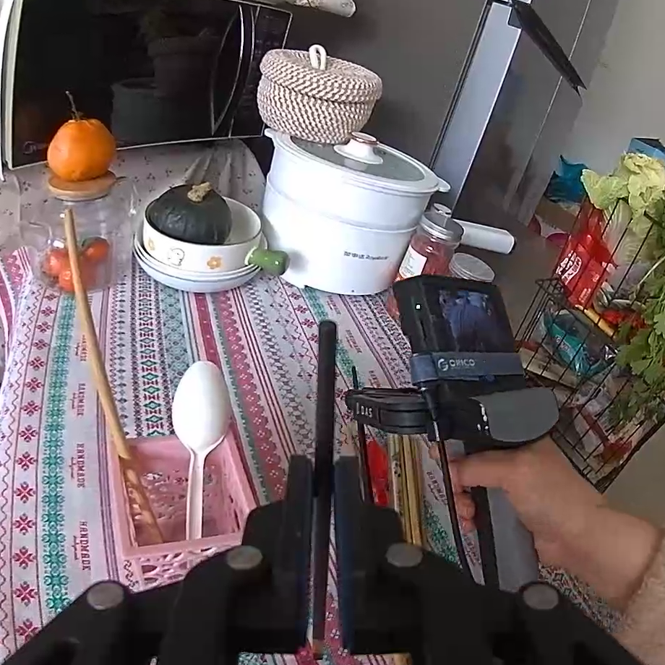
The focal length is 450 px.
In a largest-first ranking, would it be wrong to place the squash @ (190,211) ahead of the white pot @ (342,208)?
Yes
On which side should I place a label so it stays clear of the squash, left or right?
Right
